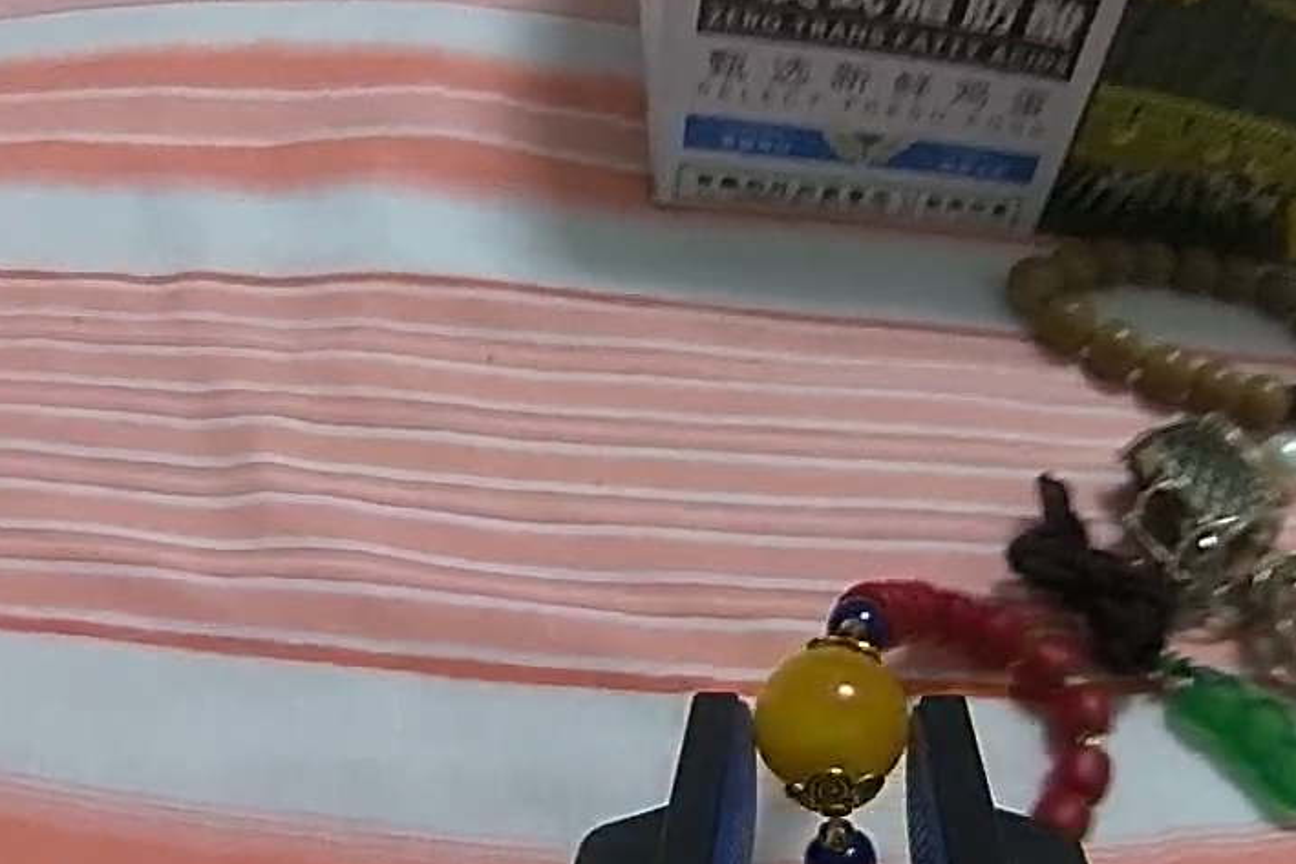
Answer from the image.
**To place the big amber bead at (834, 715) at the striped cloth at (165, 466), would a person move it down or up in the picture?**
up

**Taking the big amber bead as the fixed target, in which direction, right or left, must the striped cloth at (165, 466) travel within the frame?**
right

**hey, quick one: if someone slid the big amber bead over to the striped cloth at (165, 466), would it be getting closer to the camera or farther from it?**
farther

